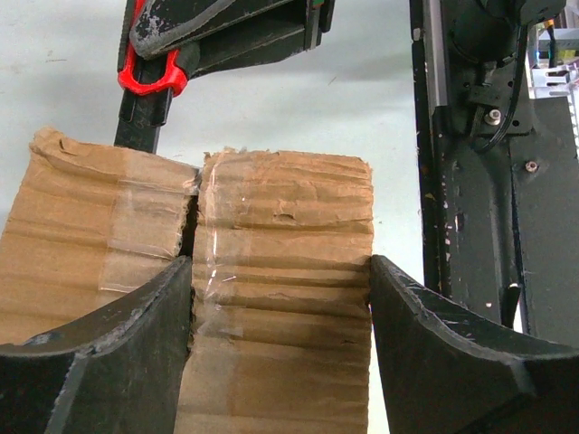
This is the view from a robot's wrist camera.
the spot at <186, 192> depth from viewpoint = 5.8 inches
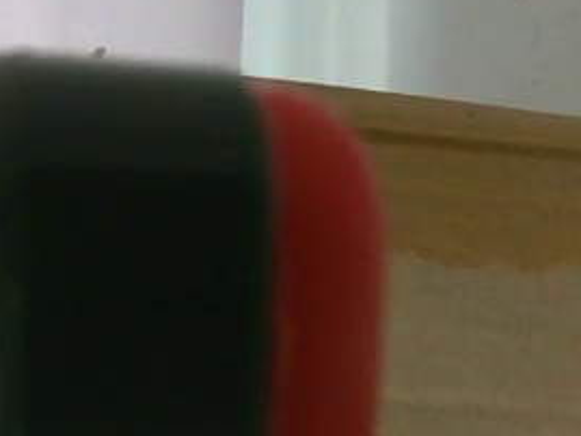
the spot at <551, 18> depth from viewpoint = 16.3 inches
